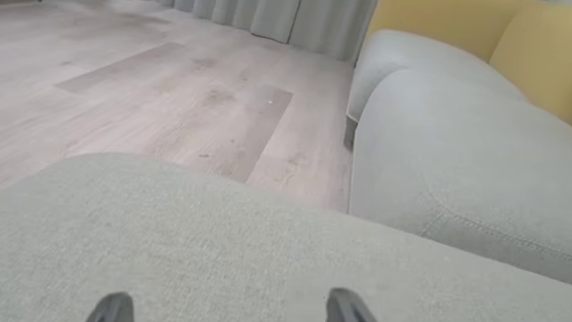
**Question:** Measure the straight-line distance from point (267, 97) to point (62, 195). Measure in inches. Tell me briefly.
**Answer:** Straight-line distance, point (267, 97) to point (62, 195): 75.8 inches.

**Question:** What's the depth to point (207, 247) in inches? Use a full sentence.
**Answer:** The image puts point (207, 247) at a depth of 13.4 inches.

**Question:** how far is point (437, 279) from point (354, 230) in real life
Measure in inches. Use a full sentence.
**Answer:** The Euclidean distance from point (354, 230) to point (437, 279) measures 3.4 inches.

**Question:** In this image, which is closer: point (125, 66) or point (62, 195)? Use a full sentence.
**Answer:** The nearer to the camera, of point (125, 66) and point (62, 195), is point (62, 195).

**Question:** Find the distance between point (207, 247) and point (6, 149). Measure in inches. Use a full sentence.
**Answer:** The distance separating point (207, 247) and point (6, 149) is roughly 40.5 inches.

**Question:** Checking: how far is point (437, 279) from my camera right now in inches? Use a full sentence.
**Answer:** The z-distance from the camera to point (437, 279) is 15.3 inches.

